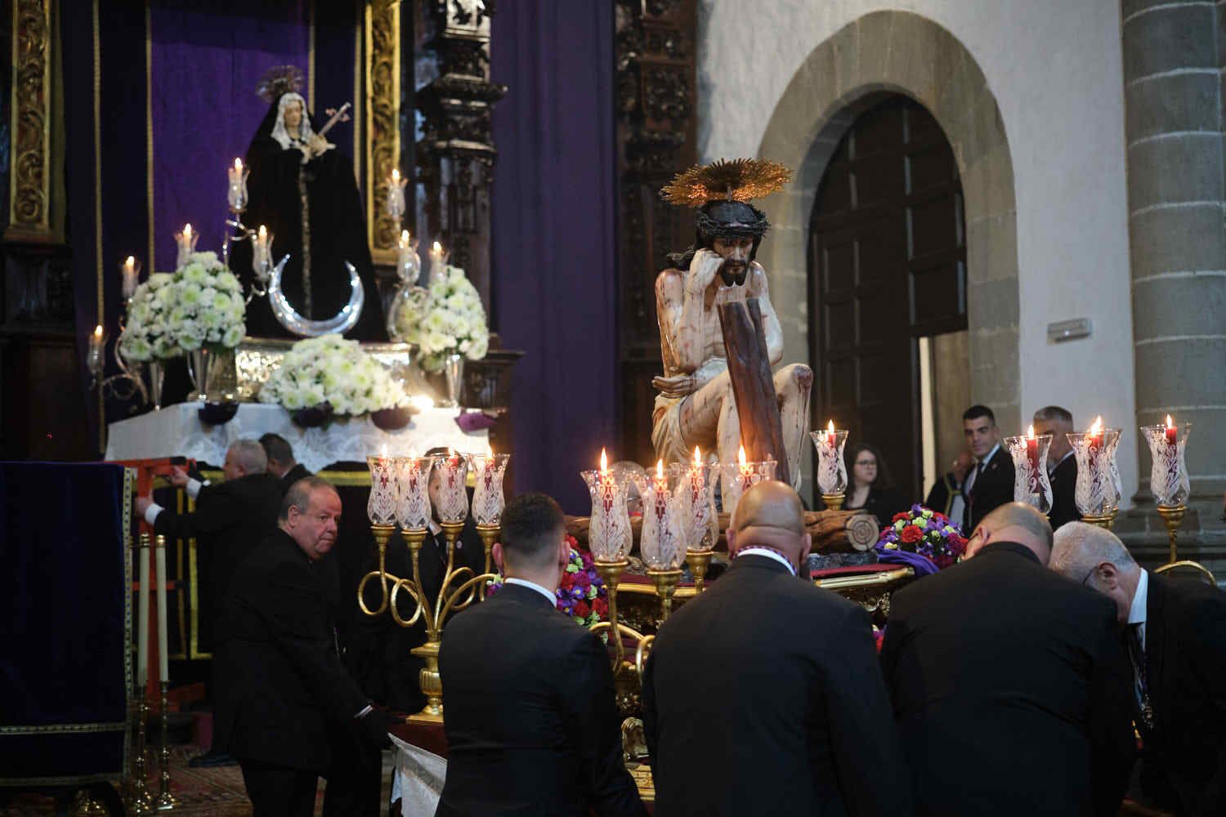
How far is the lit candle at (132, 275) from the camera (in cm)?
802.3
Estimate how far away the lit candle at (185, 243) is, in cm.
780.5
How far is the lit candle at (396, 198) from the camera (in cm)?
864.8
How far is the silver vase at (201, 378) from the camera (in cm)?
762.5
